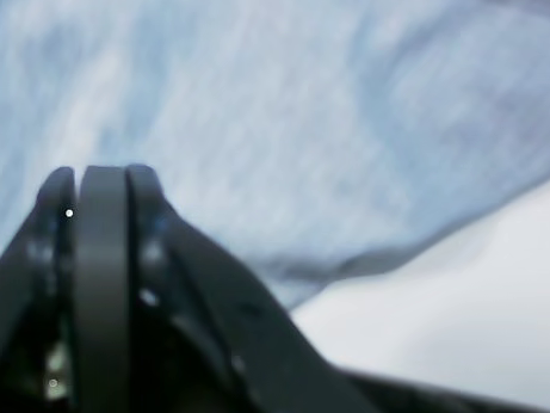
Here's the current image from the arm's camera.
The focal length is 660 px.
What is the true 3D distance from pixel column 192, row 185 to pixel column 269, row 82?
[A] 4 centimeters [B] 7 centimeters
[A]
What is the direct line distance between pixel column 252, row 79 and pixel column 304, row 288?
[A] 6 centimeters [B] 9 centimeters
[A]
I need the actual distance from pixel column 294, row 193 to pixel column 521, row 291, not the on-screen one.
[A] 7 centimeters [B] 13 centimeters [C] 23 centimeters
[A]
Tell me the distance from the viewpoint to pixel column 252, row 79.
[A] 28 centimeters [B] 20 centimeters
[B]
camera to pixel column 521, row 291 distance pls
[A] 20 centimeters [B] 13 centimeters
[A]
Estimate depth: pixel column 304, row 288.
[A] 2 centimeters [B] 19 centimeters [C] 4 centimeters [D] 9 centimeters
[B]
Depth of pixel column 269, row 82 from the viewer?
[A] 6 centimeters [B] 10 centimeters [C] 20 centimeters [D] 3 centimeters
[C]
